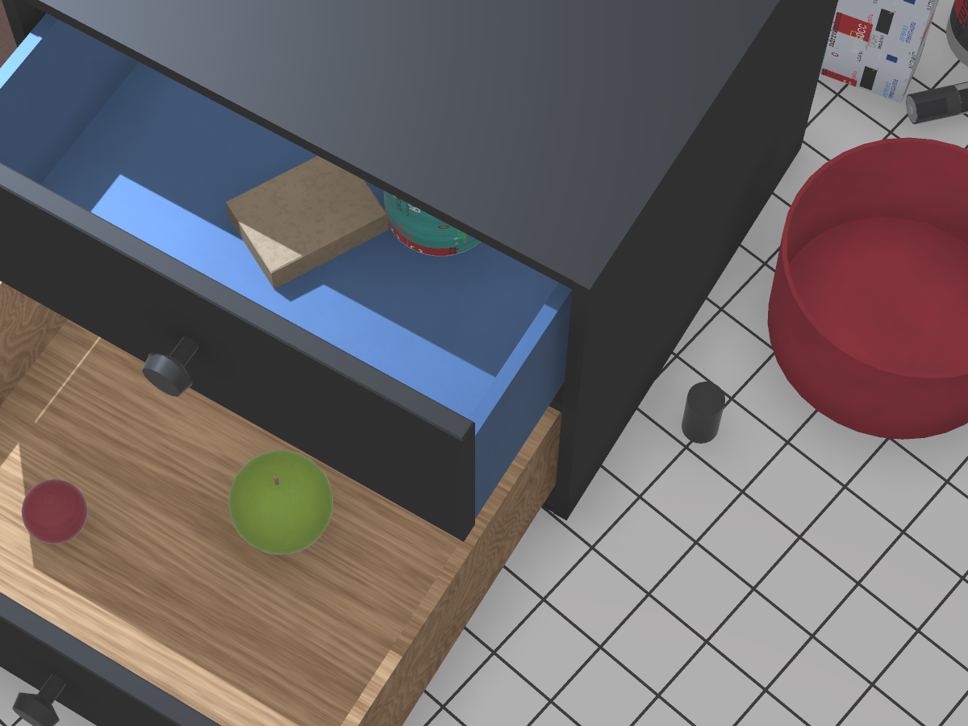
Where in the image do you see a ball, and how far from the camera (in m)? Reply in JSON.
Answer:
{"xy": [54, 511], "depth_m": 1.321}

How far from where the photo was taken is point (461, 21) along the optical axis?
1.171 metres

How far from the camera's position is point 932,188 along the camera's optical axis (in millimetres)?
1429

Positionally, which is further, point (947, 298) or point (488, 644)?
point (947, 298)

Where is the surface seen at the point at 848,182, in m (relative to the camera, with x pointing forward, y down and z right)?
(1.416, -0.117, 0.236)

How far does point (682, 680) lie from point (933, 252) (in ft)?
1.133

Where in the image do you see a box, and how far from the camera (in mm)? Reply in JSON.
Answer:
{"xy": [306, 219], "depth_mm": 1260}

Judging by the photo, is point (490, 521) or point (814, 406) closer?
point (490, 521)

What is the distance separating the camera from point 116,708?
122.2cm

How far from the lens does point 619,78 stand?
45.46 inches

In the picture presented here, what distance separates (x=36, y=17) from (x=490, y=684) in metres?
0.475

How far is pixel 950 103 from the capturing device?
149.0 cm

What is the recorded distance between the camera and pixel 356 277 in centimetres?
126.7

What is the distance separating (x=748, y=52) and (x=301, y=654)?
1.480 feet

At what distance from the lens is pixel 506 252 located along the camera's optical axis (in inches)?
43.94

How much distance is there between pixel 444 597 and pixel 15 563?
11.40 inches

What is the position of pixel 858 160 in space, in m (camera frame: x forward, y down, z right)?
(1.395, -0.129, 0.239)

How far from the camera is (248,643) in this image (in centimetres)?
132.4

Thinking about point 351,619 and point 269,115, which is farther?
point 351,619
